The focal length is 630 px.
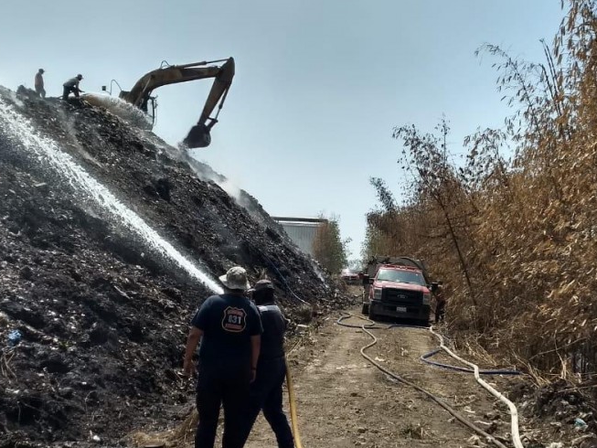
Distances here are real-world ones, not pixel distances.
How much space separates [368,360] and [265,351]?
5908mm

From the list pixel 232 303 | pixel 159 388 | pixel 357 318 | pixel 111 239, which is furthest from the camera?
pixel 357 318

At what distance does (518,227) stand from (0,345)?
692 cm

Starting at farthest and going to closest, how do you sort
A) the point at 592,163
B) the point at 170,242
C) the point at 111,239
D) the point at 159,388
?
the point at 170,242, the point at 111,239, the point at 159,388, the point at 592,163

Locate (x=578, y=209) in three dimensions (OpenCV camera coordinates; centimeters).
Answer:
(313, -16, 697)

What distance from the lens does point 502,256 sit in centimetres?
1023

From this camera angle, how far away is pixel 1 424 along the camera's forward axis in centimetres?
608

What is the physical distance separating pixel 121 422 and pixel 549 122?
22.6 ft

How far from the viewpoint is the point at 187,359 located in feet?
17.1

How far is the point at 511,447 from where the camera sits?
6128 mm

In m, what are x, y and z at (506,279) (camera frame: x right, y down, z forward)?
(3.25, 0.87, 9.82)

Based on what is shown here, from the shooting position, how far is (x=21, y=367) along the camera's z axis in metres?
7.12

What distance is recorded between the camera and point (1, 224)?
10706 millimetres

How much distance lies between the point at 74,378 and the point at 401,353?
6769 mm

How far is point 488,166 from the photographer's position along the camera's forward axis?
43.4 ft

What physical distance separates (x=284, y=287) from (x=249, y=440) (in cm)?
1351

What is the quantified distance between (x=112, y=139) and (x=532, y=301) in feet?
47.5

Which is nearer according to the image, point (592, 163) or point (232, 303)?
point (232, 303)

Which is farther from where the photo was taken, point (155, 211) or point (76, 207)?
point (155, 211)

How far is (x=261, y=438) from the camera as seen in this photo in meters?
6.34

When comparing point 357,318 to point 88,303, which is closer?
point 88,303

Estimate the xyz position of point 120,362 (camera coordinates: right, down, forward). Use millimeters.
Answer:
(-2335, 1816, 8431)

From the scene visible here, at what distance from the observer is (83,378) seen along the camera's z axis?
24.9 feet
